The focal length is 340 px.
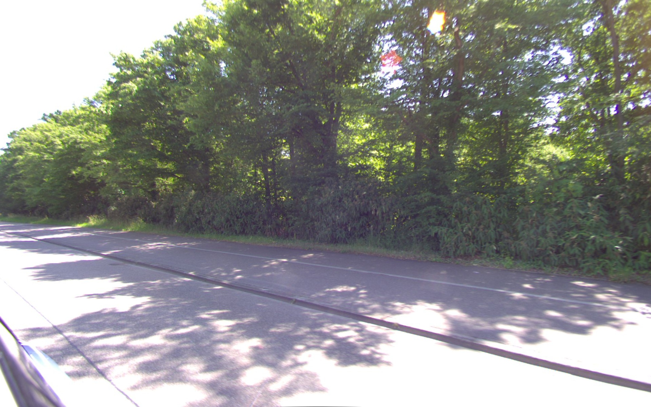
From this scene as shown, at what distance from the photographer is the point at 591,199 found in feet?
25.6

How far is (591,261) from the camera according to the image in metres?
6.83

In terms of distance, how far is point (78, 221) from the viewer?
31770 mm

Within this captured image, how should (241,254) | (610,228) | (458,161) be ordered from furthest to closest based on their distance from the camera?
1. (241,254)
2. (458,161)
3. (610,228)

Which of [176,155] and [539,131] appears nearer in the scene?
[539,131]

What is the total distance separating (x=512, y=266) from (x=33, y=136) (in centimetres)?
6211

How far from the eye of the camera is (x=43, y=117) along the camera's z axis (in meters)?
59.4

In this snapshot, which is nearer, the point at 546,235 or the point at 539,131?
the point at 546,235

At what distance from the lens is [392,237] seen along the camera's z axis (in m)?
10.6

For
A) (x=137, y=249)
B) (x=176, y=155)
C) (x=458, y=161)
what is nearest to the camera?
(x=458, y=161)

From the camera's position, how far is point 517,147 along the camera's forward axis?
1030 cm

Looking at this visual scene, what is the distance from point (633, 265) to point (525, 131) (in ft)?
15.9

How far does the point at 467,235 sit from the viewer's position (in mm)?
8634

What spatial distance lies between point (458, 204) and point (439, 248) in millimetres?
1325

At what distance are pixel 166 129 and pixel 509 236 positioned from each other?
2114 cm

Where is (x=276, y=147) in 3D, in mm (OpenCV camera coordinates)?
(-2060, -2495, 15918)

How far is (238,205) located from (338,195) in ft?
20.0

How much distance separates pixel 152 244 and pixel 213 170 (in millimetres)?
11115

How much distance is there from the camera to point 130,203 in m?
27.7

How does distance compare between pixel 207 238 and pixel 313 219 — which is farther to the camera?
pixel 207 238

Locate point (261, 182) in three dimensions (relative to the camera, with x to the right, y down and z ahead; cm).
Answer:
(-311, -101, 1780)

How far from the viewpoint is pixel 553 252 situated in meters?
7.47

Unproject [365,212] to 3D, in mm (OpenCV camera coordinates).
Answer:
(1596, 358, 11976)
